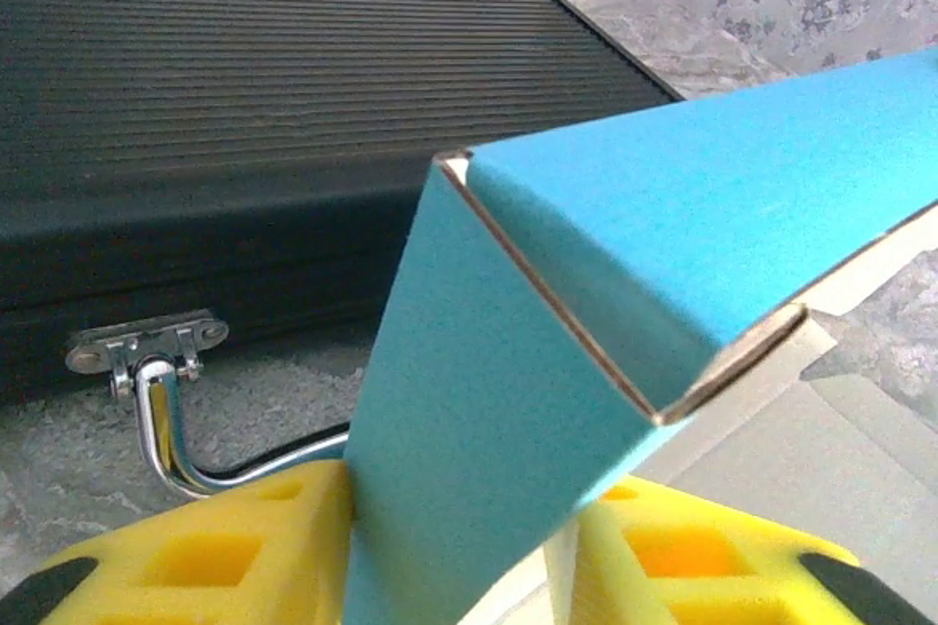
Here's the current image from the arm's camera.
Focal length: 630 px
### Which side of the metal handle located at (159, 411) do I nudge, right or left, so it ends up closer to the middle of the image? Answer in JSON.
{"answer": "left"}

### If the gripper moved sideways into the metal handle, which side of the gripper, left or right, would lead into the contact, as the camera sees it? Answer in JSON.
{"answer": "left"}

